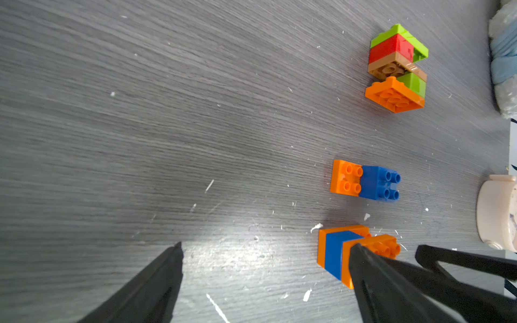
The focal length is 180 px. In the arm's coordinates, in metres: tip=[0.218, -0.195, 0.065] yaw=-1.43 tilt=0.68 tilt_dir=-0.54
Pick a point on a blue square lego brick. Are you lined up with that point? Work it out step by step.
Blue square lego brick: at (379, 178)
Spot straight below the gripper: (232, 227)
Gap right in the image ≈ 0.140 m
Gap up in the image ≈ 0.033 m
Image right, in the arm's axes = (cos(yaw), sin(yaw)) = (cos(-1.43), sin(-1.43)) = (0.140, -0.990)
Image up, in the arm's axes = (-sin(yaw), cos(yaw)) = (0.990, 0.140)
Move = gap right · image right + gap up · image up = 0.140 · (0.140, -0.990) + 0.033 · (0.990, 0.140) = (0.052, -0.134) m
Target = tip + move = (0.218, -0.195) + (0.052, -0.134) = (0.270, -0.329) m
Length of the move = √(0.052² + (-0.134)²) = 0.144 m
Lined up (within 0.02 m)? 0.144 ≥ 0.02, so no
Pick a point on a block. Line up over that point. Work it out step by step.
Block: at (347, 172)
Spot straight below the gripper: (232, 227)
Gap right in the image ≈ 0.114 m
Gap up in the image ≈ 0.038 m
Image right, in the arm's axes = (cos(yaw), sin(yaw)) = (cos(-1.43), sin(-1.43)) = (0.140, -0.990)
Image up, in the arm's axes = (-sin(yaw), cos(yaw)) = (0.990, 0.140)
Move = gap right · image right + gap up · image up = 0.114 · (0.140, -0.990) + 0.038 · (0.990, 0.140) = (0.054, -0.108) m
Target = tip + move = (0.218, -0.195) + (0.054, -0.108) = (0.272, -0.303) m
Length of the move = √(0.054² + (-0.108)²) = 0.121 m
Already lined up (within 0.02 m)? 0.121 ≥ 0.02, so no
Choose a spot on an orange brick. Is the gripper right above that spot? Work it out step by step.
Orange brick: at (383, 245)
Spot straight below the gripper: (232, 227)
Gap right in the image ≈ 0.125 m
Gap up in the image ≈ -0.021 m
Image right, in the arm's axes = (cos(yaw), sin(yaw)) = (cos(-1.43), sin(-1.43)) = (0.140, -0.990)
Image up, in the arm's axes = (-sin(yaw), cos(yaw)) = (0.990, 0.140)
Move = gap right · image right + gap up · image up = 0.125 · (0.140, -0.990) + (-0.021) · (0.990, 0.140) = (-0.003, -0.127) m
Target = tip + move = (0.218, -0.195) + (-0.003, -0.127) = (0.215, -0.322) m
Length of the move = √((-0.003)² + (-0.127)²) = 0.127 m
Lined up (within 0.02 m)? 0.127 ≥ 0.02, so no
